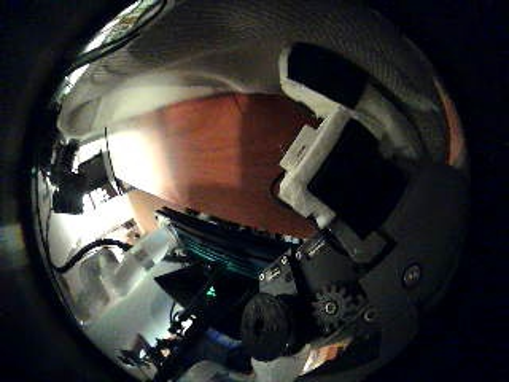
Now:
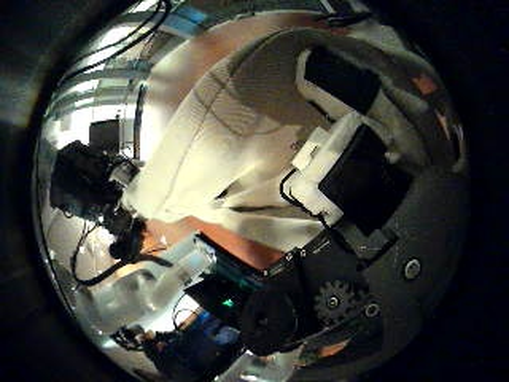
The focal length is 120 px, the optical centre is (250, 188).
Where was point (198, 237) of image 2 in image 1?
[160, 214]
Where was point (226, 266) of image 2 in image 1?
[186, 237]
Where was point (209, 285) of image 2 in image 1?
[187, 273]
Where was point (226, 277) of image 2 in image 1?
[197, 256]
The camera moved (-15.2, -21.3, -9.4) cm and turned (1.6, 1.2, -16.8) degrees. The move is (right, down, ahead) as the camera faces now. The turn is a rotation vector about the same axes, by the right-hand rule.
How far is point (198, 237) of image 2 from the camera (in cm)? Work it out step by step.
Same point in image 1: (160, 214)
Lens distortion: too large to triangulate
Estimated depth ≈ 46.2 cm
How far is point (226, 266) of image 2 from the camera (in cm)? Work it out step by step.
Same point in image 1: (186, 237)
Lens distortion: too large to triangulate
Estimated depth ≈ 42.4 cm
